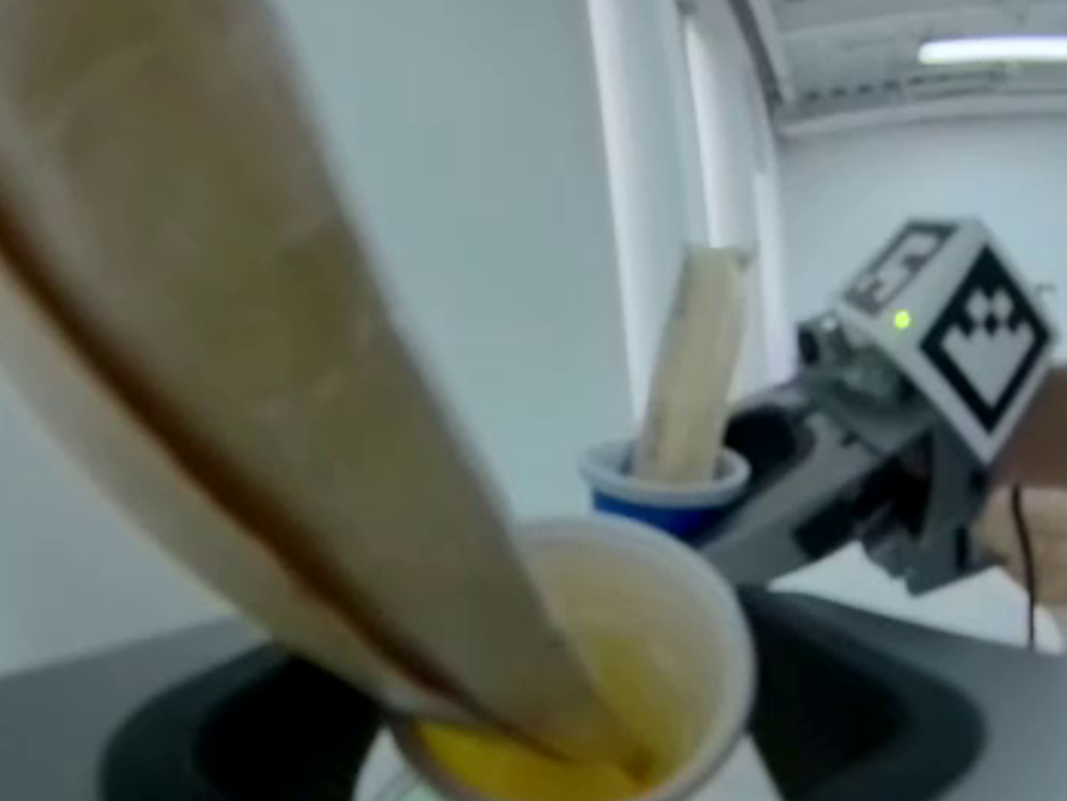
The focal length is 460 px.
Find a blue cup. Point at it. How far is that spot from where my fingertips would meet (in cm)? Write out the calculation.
Where the fingertips would meet: at (591, 577), depth: about 11.0 cm
Blue cup: at (680, 509), depth: about 17.1 cm
Forward = object depth - fingertip depth = 17.1 - 11.0 = 6.1 cm
Right of the fingertips: about 3.9 cm
Down from the fingertips: about 0.2 cm
Straight-line distance = sqrt(forward^2 + right^2 + down^2) = sqrt(6.1^2 + 3.9^2 + 0.2^2) = 7.2 cm
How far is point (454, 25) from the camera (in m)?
0.636
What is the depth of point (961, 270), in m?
0.134
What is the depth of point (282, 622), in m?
0.046
